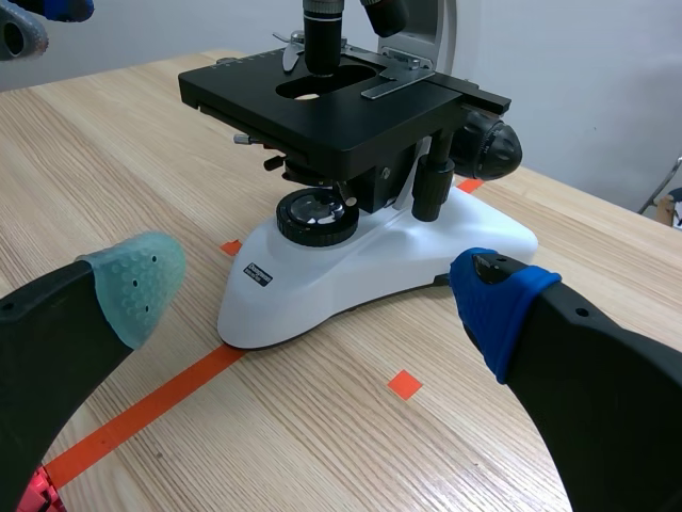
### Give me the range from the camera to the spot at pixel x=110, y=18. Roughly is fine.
102 cm

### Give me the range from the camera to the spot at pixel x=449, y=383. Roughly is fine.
32 cm

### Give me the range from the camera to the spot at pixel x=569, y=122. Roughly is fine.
122 cm

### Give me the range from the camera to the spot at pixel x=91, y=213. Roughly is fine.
44 cm

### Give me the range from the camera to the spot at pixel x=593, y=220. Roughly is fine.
50 cm

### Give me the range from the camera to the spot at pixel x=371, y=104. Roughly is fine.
24 cm

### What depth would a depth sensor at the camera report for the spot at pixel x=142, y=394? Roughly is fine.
29 cm

